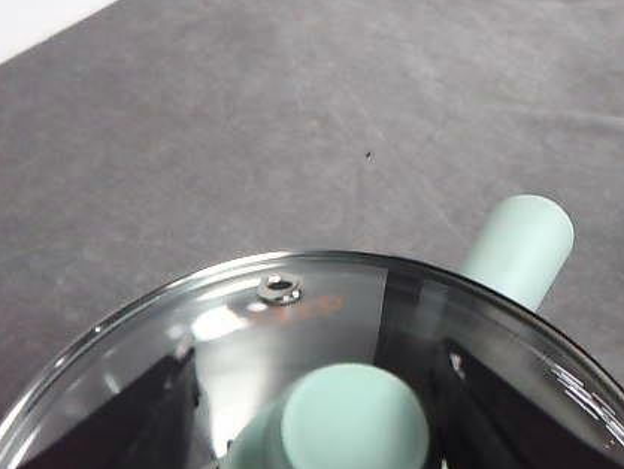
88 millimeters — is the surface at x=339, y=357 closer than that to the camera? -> no
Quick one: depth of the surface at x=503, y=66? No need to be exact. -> Maybe 55 centimeters.
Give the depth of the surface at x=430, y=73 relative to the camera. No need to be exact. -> Estimated at 54 centimeters.
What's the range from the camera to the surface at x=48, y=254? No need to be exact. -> Maybe 39 centimeters.
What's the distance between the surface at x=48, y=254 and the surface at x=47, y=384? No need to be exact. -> 24 centimeters
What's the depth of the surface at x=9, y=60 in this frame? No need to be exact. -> Looks like 52 centimeters.
